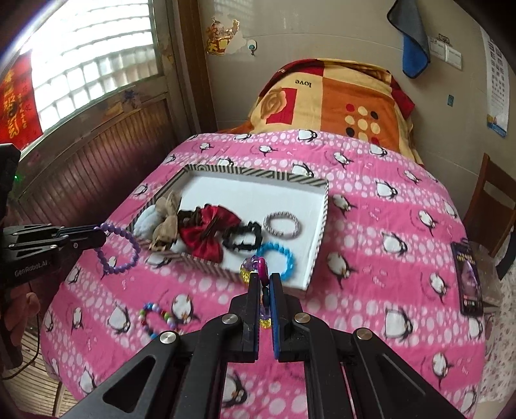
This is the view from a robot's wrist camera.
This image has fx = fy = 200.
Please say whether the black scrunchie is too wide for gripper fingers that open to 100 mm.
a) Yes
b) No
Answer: b
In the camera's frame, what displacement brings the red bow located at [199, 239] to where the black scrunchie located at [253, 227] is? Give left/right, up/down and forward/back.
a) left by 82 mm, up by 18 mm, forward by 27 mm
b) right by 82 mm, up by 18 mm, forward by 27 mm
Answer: b
